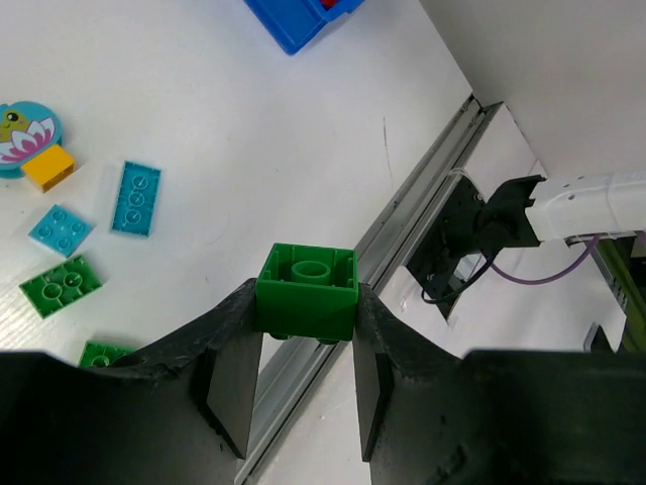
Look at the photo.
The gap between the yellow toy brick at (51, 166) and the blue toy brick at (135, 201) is 3.7 cm.
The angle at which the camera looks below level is 56 degrees.
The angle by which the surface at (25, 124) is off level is 0 degrees.
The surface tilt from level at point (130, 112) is 0 degrees.
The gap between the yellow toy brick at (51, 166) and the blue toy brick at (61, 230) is 1.5 cm.
